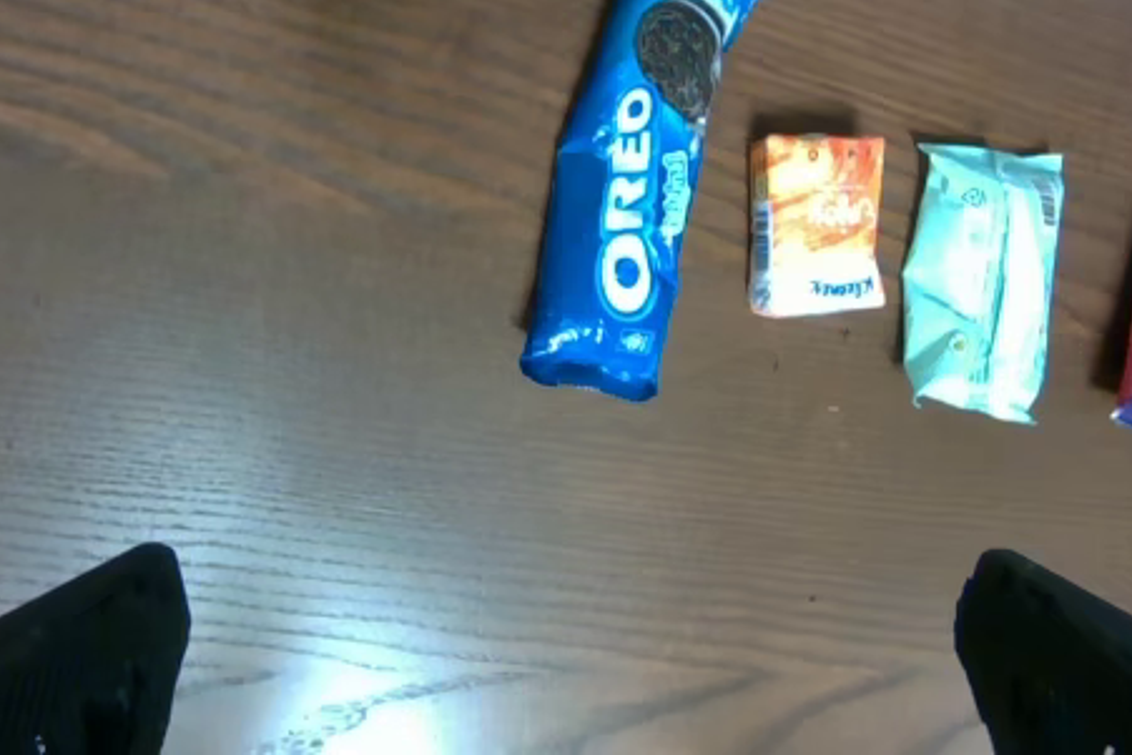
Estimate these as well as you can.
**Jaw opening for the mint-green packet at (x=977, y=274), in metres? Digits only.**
0.065

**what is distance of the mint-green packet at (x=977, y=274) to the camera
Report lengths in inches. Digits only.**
14.2

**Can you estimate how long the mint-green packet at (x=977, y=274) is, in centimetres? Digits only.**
11.6

